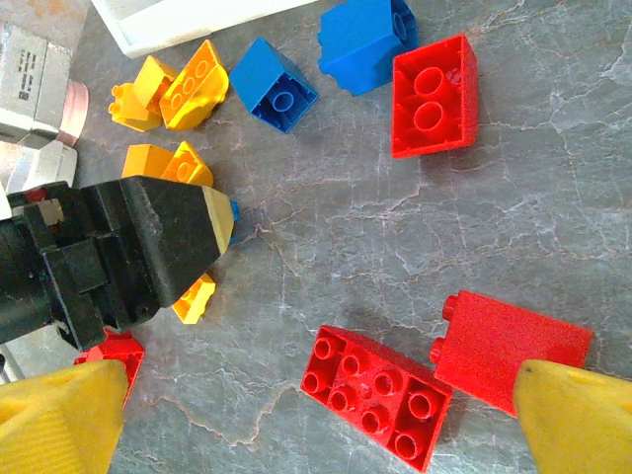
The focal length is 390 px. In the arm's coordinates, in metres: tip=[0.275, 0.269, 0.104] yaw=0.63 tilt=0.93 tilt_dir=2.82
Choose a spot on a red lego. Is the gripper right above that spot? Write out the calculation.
Red lego: at (382, 392)
Spot straight below the gripper: (421, 364)
Gap right in the picture ≈ -0.019 m
Gap up in the picture ≈ -0.011 m
Picture right, in the arm's axes = (cos(yaw), sin(yaw)) = (cos(0.63), sin(0.63)) = (0.808, 0.589)
Picture up, in the arm's axes = (-sin(yaw), cos(yaw)) = (-0.589, 0.808)
Move = gap right * picture right + gap up * picture up = -0.019 * (0.808, 0.589) + (-0.011) * (-0.589, 0.808) = (-0.009, -0.020) m
Target = tip + move = (0.275, 0.269) + (-0.009, -0.020) = (0.266, 0.249) m
Length of the move = sqrt((-0.009)^2 + (-0.020)^2) = 0.022 m
Lined up (within 0.02 m)? 0.022 >= 0.02, so no
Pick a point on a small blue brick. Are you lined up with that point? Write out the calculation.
Small blue brick: at (269, 83)
Spot straight below the gripper: (421, 364)
Gap right in the picture ≈ -0.073 m
Gap up in the picture ≈ 0.144 m
Picture right, in the arm's axes = (cos(yaw), sin(yaw)) = (cos(0.63), sin(0.63)) = (0.808, 0.589)
Picture up, in the arm's axes = (-sin(yaw), cos(yaw)) = (-0.589, 0.808)
Move = gap right * picture right + gap up * picture up = -0.073 * (0.808, 0.589) + 0.144 * (-0.589, 0.808) = (-0.144, 0.073) m
Target = tip + move = (0.275, 0.269) + (-0.144, 0.073) = (0.131, 0.342) m
Length of the move = sqrt((-0.144)^2 + 0.073^2) = 0.161 m
Lined up (within 0.02 m)? 0.161 >= 0.02, so no
